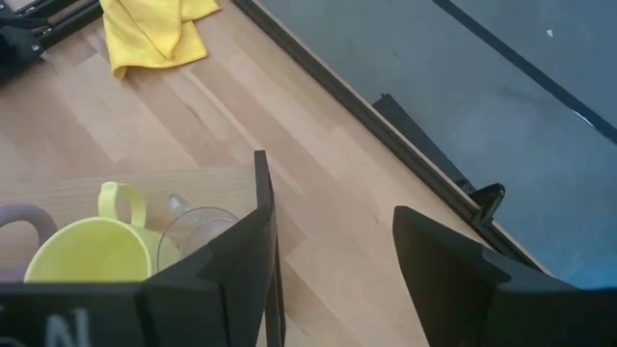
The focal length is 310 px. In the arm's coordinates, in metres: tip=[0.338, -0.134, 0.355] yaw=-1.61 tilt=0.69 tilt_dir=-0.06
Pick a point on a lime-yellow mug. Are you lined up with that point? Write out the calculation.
Lime-yellow mug: pixel (101, 250)
Where the gripper would land if lowered straight down: (311, 268)
Offset right in the image ≈ -0.176 m
Offset up in the image ≈ 0.004 m
Image right, in the arm's axes = (cos(yaw), sin(yaw)) = (cos(-1.61), sin(-1.61)) = (-0.039, -0.999)
Image up, in the arm's axes = (-sin(yaw), cos(yaw)) = (0.999, -0.039)
Move = offset right × image right + offset up × image up = -0.176 × (-0.039, -0.999) + 0.004 × (0.999, -0.039) = (0.011, 0.176) m
Goal = tip + move = (0.338, -0.134) + (0.011, 0.176) = (0.349, 0.042) m
Distance to move = √(0.011² + 0.176²) = 0.176 m
Lined up (within 0.02 m)? 0.176 ≥ 0.02, so no
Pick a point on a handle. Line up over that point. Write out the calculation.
Handle: pixel (112, 188)
Where the gripper would land if lowered straight down: (311, 268)
Offset right in the image ≈ -0.167 m
Offset up in the image ≈ 0.051 m
Image right, in the arm's axes = (cos(yaw), sin(yaw)) = (cos(-1.61), sin(-1.61)) = (-0.039, -0.999)
Image up, in the arm's axes = (-sin(yaw), cos(yaw)) = (0.999, -0.039)
Move = offset right × image right + offset up × image up = -0.167 × (-0.039, -0.999) + 0.051 × (0.999, -0.039) = (0.057, 0.165) m
Goal = tip + move = (0.338, -0.134) + (0.057, 0.165) = (0.395, 0.031) m
Distance to move = √(0.057² + 0.165²) = 0.175 m
Lined up before the move (within 0.02 m)? 0.175 ≥ 0.02, so no
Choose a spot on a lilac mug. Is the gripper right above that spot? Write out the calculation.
Lilac mug: pixel (20, 212)
Where the gripper would land if lowered straight down: (311, 268)
Offset right in the image ≈ -0.243 m
Offset up in the image ≈ 0.033 m
Image right, in the arm's axes = (cos(yaw), sin(yaw)) = (cos(-1.61), sin(-1.61)) = (-0.039, -0.999)
Image up, in the arm's axes = (-sin(yaw), cos(yaw)) = (0.999, -0.039)
Move = offset right × image right + offset up × image up = -0.243 × (-0.039, -0.999) + 0.033 × (0.999, -0.039) = (0.042, 0.241) m
Goal = tip + move = (0.338, -0.134) + (0.042, 0.241) = (0.380, 0.107) m
Distance to move = √(0.042² + 0.241²) = 0.245 m
Lined up (within 0.02 m)? 0.245 ≥ 0.02, so no
